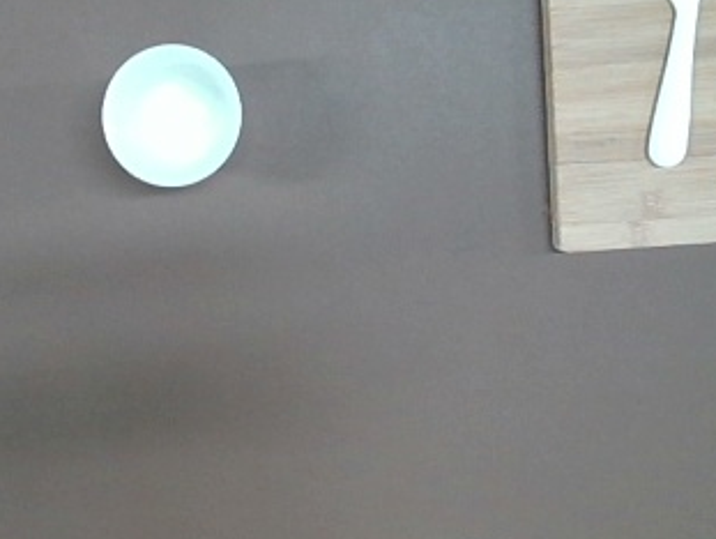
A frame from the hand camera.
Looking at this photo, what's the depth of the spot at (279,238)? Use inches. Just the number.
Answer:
22.4
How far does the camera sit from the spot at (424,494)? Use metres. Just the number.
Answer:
0.600
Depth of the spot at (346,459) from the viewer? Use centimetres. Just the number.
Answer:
59.3
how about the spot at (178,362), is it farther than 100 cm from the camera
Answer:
nope
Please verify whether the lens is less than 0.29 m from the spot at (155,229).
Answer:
nope
